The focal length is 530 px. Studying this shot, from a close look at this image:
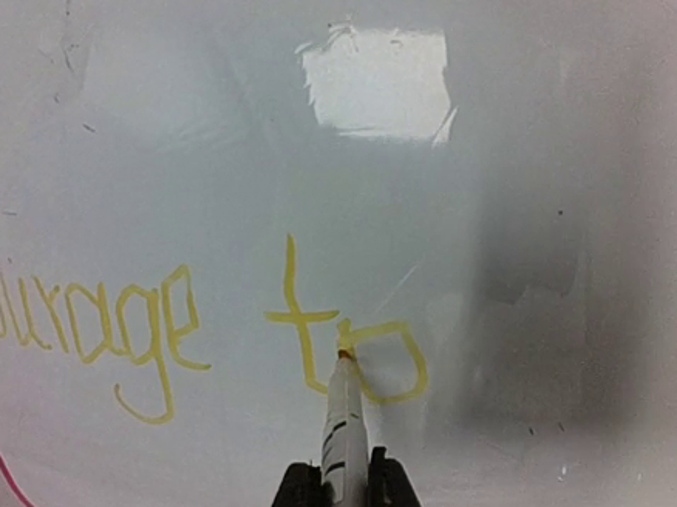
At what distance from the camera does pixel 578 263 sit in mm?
124

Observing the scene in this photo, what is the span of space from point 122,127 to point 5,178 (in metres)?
0.061

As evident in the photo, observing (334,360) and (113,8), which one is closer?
(113,8)

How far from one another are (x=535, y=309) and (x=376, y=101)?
0.219 ft

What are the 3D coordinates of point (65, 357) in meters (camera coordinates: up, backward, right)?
(-0.042, -0.188, -0.106)

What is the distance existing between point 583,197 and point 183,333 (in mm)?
124

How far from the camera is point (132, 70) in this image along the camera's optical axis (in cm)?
13.3

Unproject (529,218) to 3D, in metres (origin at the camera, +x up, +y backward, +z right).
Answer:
(0.008, -0.123, 0.046)

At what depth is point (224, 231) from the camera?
0.146m

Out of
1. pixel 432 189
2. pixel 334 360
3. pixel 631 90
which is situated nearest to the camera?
pixel 631 90

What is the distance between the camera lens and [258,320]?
0.155m

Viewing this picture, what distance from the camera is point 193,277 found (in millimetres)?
155

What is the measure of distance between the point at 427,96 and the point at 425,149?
0.041 feet

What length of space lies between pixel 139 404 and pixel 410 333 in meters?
0.109

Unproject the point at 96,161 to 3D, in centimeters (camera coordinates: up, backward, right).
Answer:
(2.7, -14.8, -7.3)

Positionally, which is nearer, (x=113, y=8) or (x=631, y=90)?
(x=631, y=90)

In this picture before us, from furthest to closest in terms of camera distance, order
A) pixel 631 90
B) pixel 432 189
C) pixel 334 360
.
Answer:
1. pixel 334 360
2. pixel 432 189
3. pixel 631 90

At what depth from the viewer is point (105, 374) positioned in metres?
0.185

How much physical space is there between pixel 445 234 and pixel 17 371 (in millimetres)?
192

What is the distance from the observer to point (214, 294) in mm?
156

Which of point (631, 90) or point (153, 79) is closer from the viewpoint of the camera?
point (631, 90)

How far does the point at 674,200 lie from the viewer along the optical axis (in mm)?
111

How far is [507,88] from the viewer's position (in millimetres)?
112
